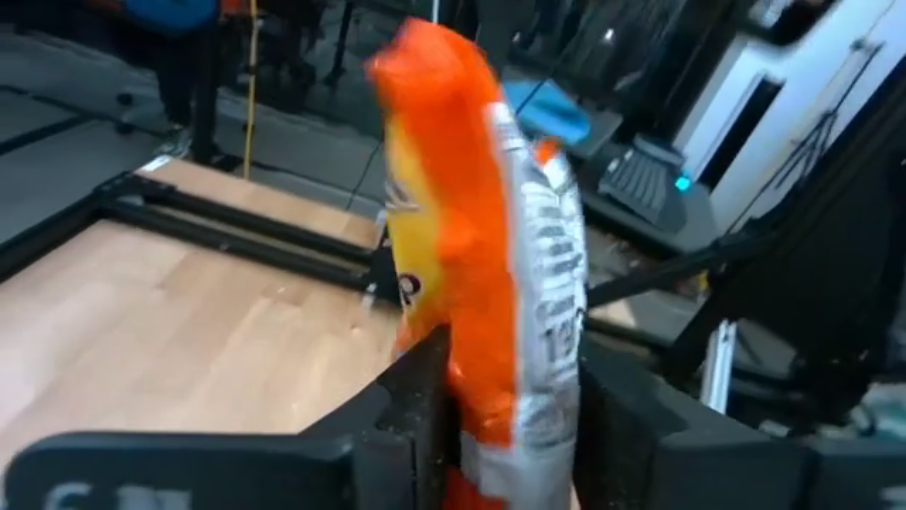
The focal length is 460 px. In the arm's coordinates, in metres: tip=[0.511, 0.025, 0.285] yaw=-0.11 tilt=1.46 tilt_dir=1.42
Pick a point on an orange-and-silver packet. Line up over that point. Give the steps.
Orange-and-silver packet: pixel (487, 383)
Going straight down, the gripper lands at: (499, 339)
Gap right in the picture ≈ -0.006 m
Gap up in the picture ≈ -0.024 m
Picture right, in the arm's axes = (cos(yaw), sin(yaw)) = (cos(-0.11), sin(-0.11)) = (0.994, -0.110)
Picture up, in the arm's axes = (-sin(yaw), cos(yaw)) = (0.110, 0.994)
Move = gap right × picture right + gap up × picture up = -0.006 × (0.994, -0.110) + (-0.024) × (0.110, 0.994) = (-0.009, -0.023) m
New position = tip + move = (0.511, 0.025) + (-0.009, -0.023) = (0.502, 0.002) m
Distance to move = √((-0.009)² + (-0.023)²) = 0.025 m
Lined up to begin with (within 0.02 m)? 0.025 ≥ 0.02, so no
